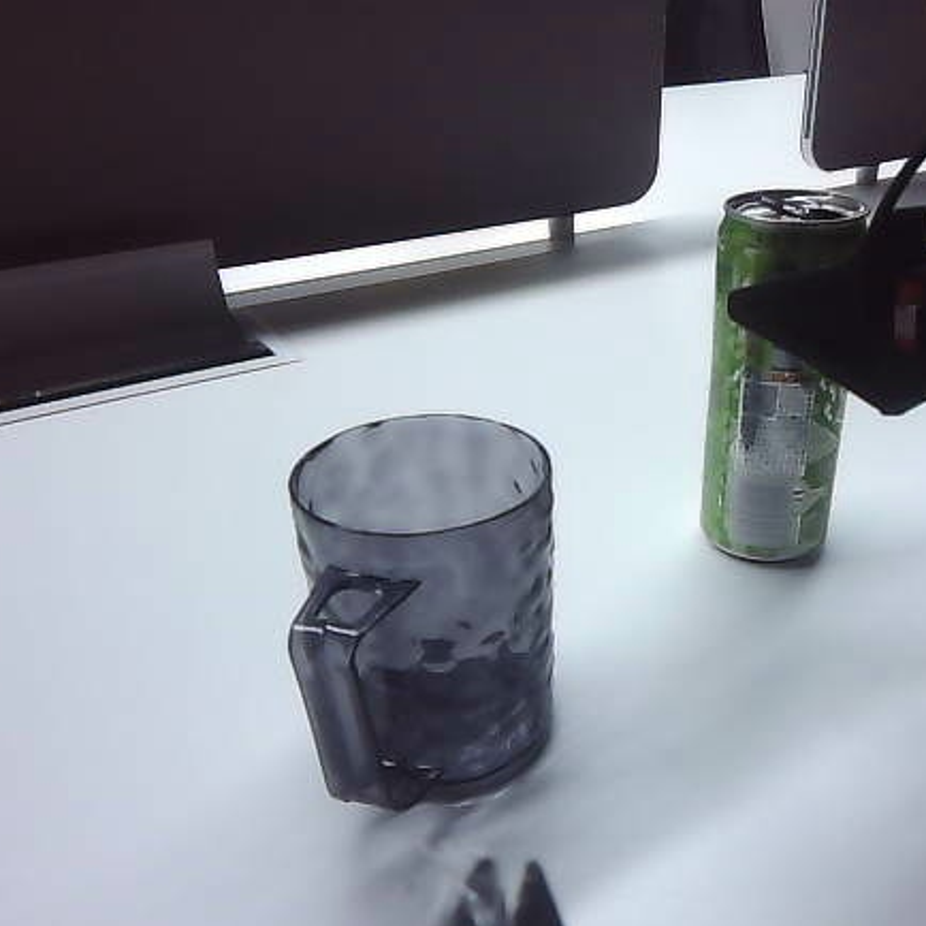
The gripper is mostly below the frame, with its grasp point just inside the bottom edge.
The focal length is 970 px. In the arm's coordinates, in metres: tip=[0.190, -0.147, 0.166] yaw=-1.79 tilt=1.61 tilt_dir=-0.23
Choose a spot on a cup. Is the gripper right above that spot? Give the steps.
Cup: at (421, 632)
Where the gripper would land: below the image
Offset right in the image ~ -0.043 m
Offset up in the image ~ 0.150 m
Image right, in the arm's axes = (cos(yaw), sin(yaw)) = (cos(-1.79), sin(-1.79)) = (-0.217, -0.976)
Image up, in the arm's axes = (-sin(yaw), cos(yaw)) = (0.976, -0.217)
Move = offset right * image right + offset up * image up = -0.043 * (-0.217, -0.976) + 0.150 * (0.976, -0.217) = (0.156, 0.009) m
Target = tip + move = (0.190, -0.147) + (0.156, 0.009) = (0.346, -0.138) m
Distance to move = sqrt(0.156**2 + 0.009**2) = 0.156 m
Lined up (within 0.02 m)? 0.156 >= 0.02, so no
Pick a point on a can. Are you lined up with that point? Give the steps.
Can: at (773, 440)
Where the gripper would land: below the image
Offset right in the image ~ 0.072 m
Offset up in the image ~ 0.276 m
Image right, in the arm's axes = (cos(yaw), sin(yaw)) = (cos(-1.79), sin(-1.79)) = (-0.217, -0.976)
Image up, in the arm's axes = (-sin(yaw), cos(yaw)) = (0.976, -0.217)
Move = offset right * image right + offset up * image up = 0.072 * (-0.217, -0.976) + 0.276 * (0.976, -0.217) = (0.254, -0.130) m
Target = tip + move = (0.190, -0.147) + (0.254, -0.130) = (0.444, -0.277) m
Distance to move = sqrt(0.254**2 + (-0.130)**2) = 0.285 m
Lined up (within 0.02 m)? 0.285 >= 0.02, so no
